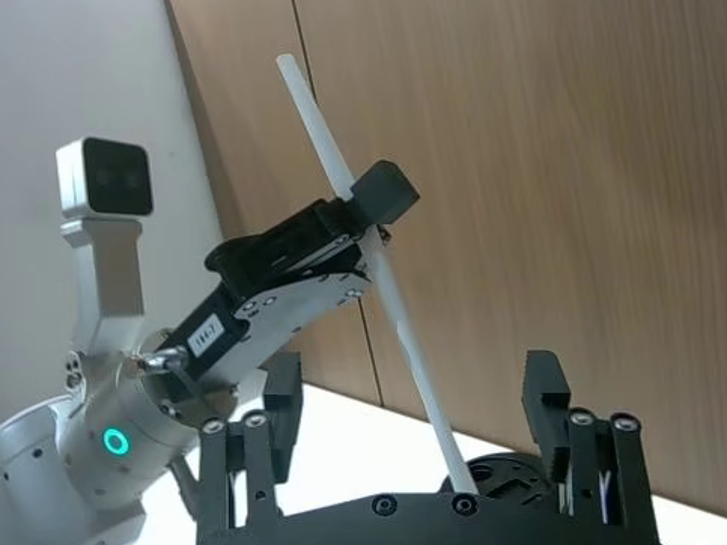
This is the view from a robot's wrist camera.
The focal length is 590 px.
From this vantage point, how far off is the surface at (325, 253)? (Unit: centimeters) Answer: About 21.6 cm.
Is the surface at (340, 214) nearer to the camera than the surface at (178, 351), or the other way round? Answer: Closer: the surface at (340, 214)
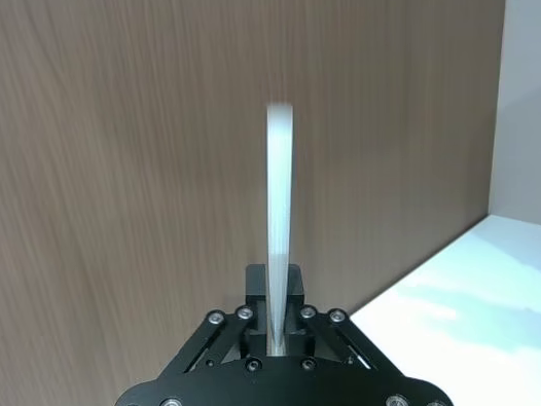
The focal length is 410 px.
From this vantage point, how far off is the brown wood wall at (84, 147)? (Unit: centimeters) Answer: About 24.7 cm.
Is the straw at (279, 240) nearer to the camera than the surface at (379, 137), or the other way round? Answer: Closer: the straw at (279, 240)
